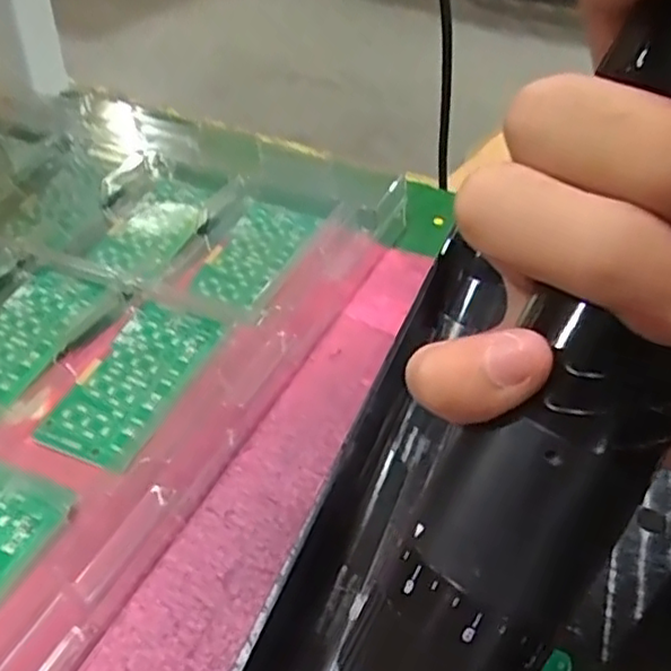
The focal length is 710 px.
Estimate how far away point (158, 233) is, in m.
0.428
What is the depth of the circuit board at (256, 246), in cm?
41.2
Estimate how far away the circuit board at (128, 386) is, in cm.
33.2
